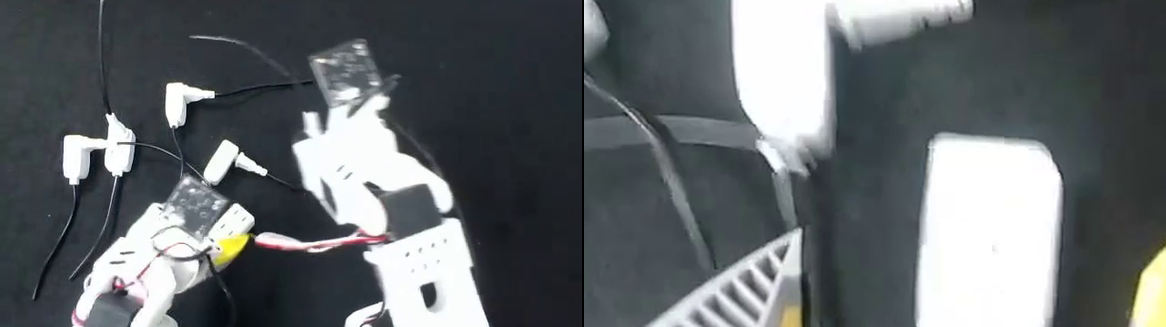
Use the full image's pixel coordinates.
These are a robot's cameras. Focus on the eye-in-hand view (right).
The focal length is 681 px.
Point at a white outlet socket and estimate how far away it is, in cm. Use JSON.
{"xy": [988, 239], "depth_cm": 16.7}
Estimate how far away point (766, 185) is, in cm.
20.5
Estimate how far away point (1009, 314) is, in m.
0.16
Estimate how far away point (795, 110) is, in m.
0.19
